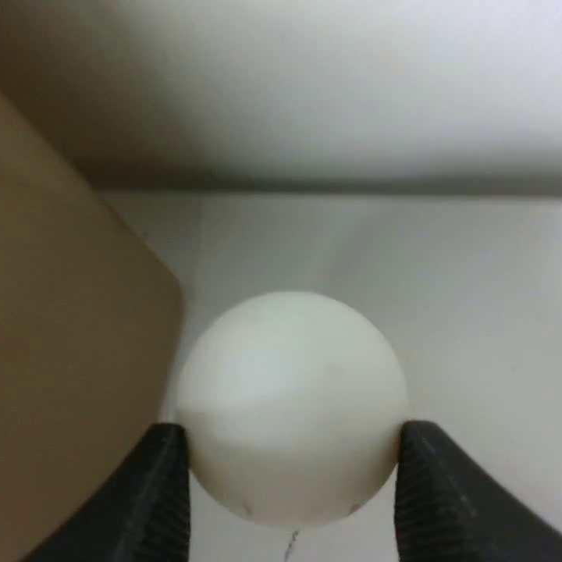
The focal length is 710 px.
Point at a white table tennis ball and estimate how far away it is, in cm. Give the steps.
Location: (290, 412)
Edge pixels: (260, 295), (326, 522)
Size in the image = √((326 − 260)² + (522 − 295)²) = 236 px
Physical size ≈ 3.9 cm
Distance from the camera = focal length × physical size / size in the image = 710 × 3.9 / 236 = 11.7 cm
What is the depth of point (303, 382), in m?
0.115
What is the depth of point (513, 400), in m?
0.130
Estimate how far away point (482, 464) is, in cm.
12.9
